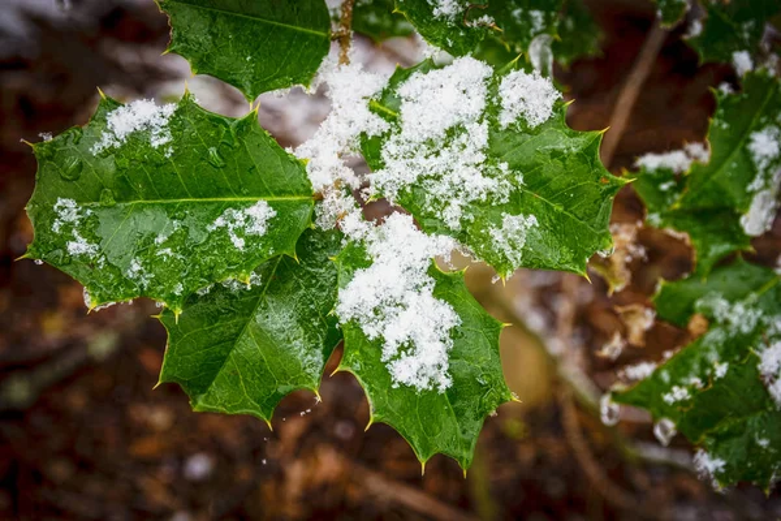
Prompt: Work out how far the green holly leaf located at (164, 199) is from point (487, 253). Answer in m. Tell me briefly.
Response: Around 0.064 metres.

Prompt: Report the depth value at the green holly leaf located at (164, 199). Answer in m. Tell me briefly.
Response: Close to 0.143 metres.

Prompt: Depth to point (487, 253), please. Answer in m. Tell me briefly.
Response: The depth is 0.143 metres.

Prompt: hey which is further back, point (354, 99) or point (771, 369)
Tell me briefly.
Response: Point (771, 369), I'd say.

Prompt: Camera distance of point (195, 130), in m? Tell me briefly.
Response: Maybe 0.143 metres.

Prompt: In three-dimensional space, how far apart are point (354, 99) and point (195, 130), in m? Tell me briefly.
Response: The distance is about 0.035 metres.

